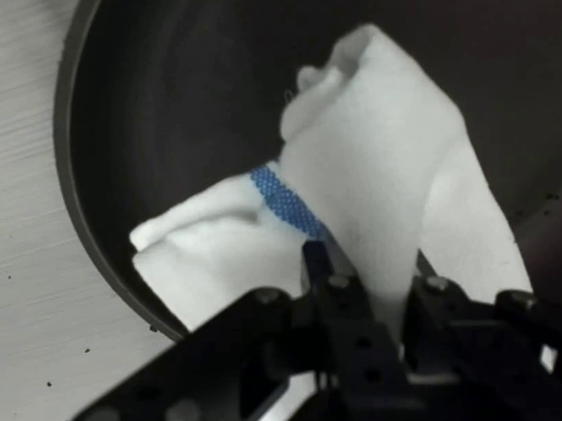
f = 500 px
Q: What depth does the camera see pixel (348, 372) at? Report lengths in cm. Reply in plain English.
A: Pixel (348, 372) is at a depth of 9.0 centimeters.
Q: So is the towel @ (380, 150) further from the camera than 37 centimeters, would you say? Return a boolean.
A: False
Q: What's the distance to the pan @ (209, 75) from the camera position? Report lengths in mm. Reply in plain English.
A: The range from the camera to the pan @ (209, 75) is 238 millimeters.
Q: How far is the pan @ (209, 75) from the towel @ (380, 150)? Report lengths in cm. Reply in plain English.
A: The pan @ (209, 75) and the towel @ (380, 150) sit about 11.7 centimeters from each other.
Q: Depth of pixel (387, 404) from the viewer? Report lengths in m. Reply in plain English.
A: The z-distance from the camera to pixel (387, 404) is 0.081 meters.
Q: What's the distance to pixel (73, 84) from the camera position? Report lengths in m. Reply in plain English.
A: The range from the camera to pixel (73, 84) is 0.180 meters.
